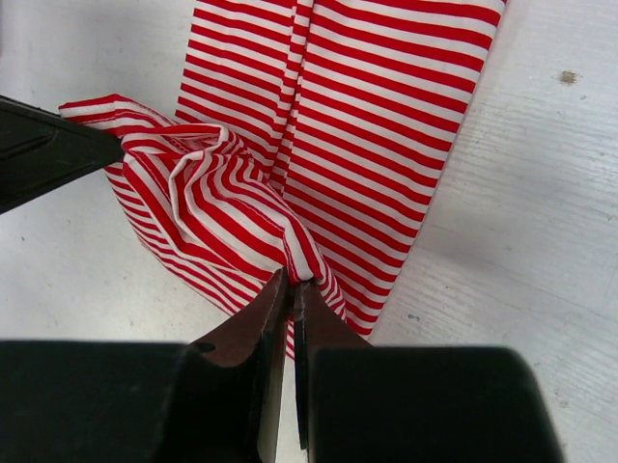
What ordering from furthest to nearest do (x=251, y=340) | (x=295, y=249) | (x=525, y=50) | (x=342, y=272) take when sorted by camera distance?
1. (x=342, y=272)
2. (x=525, y=50)
3. (x=295, y=249)
4. (x=251, y=340)

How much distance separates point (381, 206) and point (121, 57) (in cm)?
25.1

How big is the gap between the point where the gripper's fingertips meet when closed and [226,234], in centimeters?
3.9

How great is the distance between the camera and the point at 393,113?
8.06 inches

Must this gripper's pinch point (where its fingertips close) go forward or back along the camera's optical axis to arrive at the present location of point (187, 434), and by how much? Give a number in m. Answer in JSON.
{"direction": "back", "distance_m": 0.101}

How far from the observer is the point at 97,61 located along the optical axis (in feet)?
1.054

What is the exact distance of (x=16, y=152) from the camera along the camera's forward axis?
0.189 m

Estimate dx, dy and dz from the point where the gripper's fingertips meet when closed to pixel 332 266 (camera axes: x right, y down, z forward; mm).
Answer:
(21, 2, 86)

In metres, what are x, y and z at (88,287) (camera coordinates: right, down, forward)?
(-0.228, 0.052, 0.386)

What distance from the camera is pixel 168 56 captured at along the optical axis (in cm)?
28.0

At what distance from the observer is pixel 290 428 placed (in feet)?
0.927

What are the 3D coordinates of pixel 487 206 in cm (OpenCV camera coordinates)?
(9.0, -1.6, 19.2)

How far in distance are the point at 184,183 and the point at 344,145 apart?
3.75 inches

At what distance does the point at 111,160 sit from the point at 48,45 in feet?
0.769

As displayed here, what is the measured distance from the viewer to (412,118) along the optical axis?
200mm

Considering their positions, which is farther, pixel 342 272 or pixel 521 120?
pixel 342 272

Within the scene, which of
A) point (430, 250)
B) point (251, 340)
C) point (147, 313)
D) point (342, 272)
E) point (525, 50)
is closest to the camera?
point (251, 340)

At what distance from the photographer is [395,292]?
8.81 inches

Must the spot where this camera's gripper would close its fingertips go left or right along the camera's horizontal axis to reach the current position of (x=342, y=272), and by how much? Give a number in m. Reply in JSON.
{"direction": "right", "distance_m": 0.027}

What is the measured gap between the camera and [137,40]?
0.293 m

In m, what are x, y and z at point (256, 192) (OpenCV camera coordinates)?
(-0.025, -0.021, 0.181)

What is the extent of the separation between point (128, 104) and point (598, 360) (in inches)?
10.84

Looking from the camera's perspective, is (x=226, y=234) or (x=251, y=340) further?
(x=226, y=234)

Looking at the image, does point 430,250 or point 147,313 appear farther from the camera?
point 147,313

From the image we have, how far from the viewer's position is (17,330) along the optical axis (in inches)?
19.16

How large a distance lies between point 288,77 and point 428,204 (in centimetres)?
11.2

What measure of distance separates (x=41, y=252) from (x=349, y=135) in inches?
15.43
